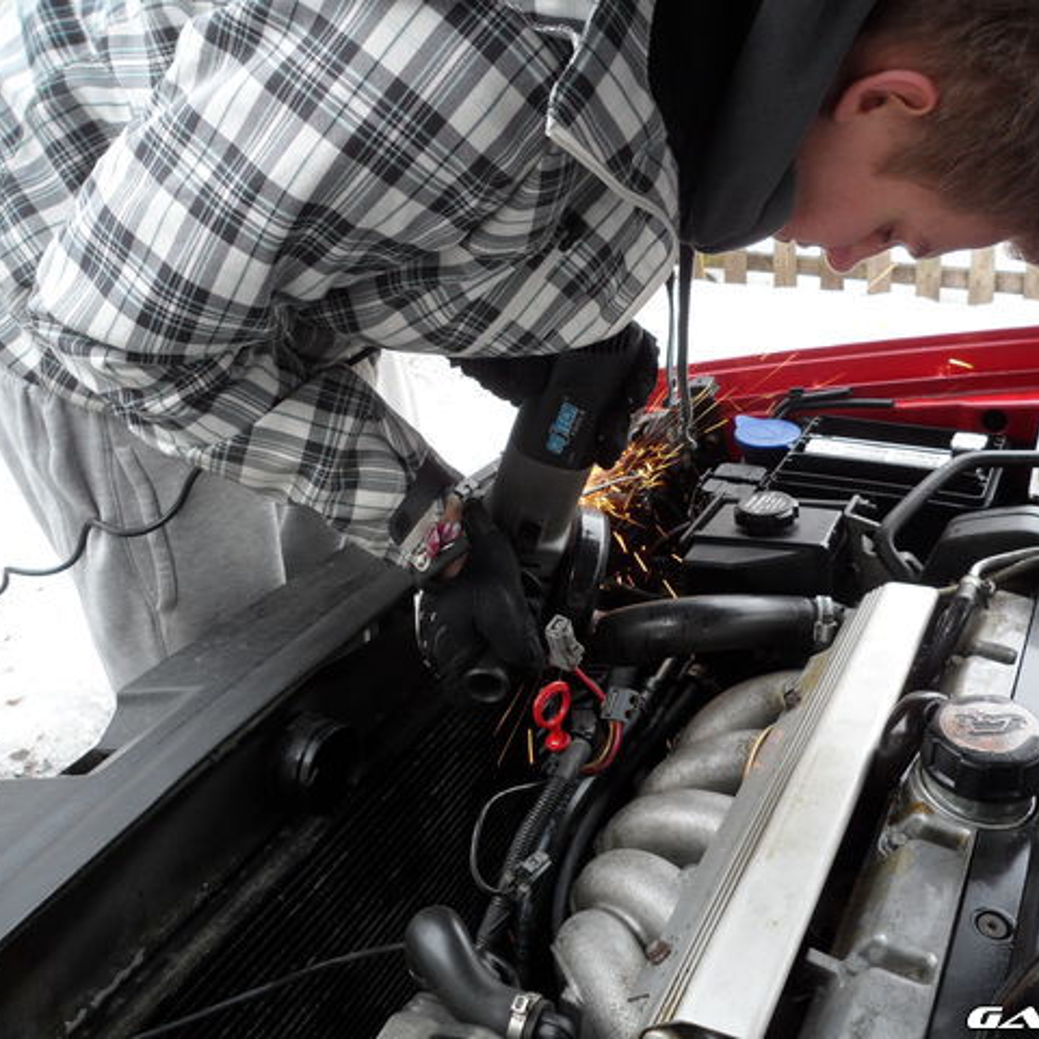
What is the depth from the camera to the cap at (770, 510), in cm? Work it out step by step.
Opposite edges: (733, 513), (798, 513)
True span parallel to the image plane ≈ 5.5 cm
Span in the image = 798 − 733 = 65 px
Focal length ≈ 1080 px
Distance from the camera = focal length × true span / span in the image = 1080 × 5.5 / 65 = 91.4 cm
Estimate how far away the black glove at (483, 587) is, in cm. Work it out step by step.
Opposite edges: (469, 501), (529, 677)
True span parallel to the image plane ≈ 14.7 cm
Span in the image = √((529 − 469)² + (677 − 501)²) = 186 px
Distance from the camera = focal length × true span / span in the image = 1080 × 14.7 / 186 = 85.4 cm
